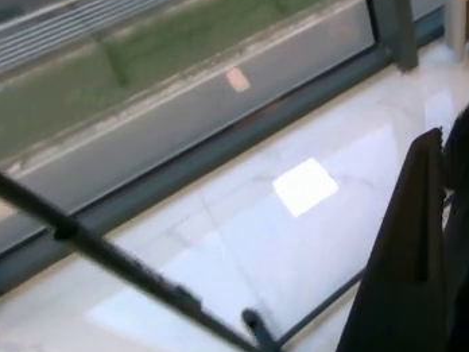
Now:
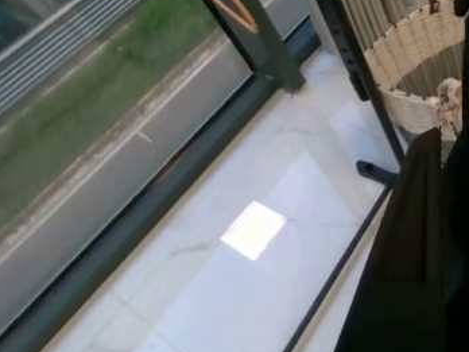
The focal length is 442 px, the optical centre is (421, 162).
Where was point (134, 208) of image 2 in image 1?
[217, 132]
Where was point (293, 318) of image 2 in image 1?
[329, 277]
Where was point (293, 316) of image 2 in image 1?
[330, 275]
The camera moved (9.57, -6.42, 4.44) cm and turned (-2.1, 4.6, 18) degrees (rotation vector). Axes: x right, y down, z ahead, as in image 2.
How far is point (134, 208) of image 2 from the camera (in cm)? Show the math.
Same point in image 1: (217, 132)
Lens distortion: small
Without the rotation = (217, 132) rotated by (2.1, -4.6, -18) degrees = (171, 187)
Shift in x = 171 − 134 = 37 px
Pixels from centre = 171 − 421 = -250 px
Depth = (focal length × move right − pixels from centre × move ahead) ÷ shift = (442 × 9.57 − (-250) × 4.44) ÷ 37 = (4229.94 − (-1110)) ÷ 37 = 5339.94 ÷ 37 = 144.3 cm
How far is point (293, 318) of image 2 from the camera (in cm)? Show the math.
Same point in image 1: (329, 277)
Lens distortion: small
Without the rotation = (329, 277) rotated by (2.1, -4.6, -18) degrees = (331, 290)
Shift in x = 331 − 293 = 38 px
Pixels from centre = 331 − 421 = -90 px
Depth = (focal length × move right − pixels from centre × move ahead) ÷ shift = (442 × 9.57 − (-90) × 4.44) ÷ 38 = (4229.94 − (-399.6)) ÷ 38 = 4629.54 ÷ 38 = 121.8 cm
